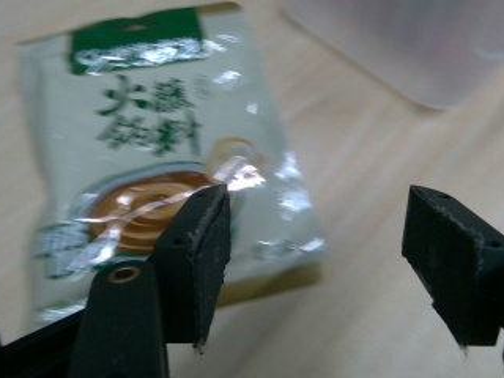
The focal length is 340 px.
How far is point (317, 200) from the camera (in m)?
0.17
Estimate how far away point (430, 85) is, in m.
0.18
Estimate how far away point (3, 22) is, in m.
0.20
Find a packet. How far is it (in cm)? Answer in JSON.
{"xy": [155, 126], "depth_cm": 17.0}
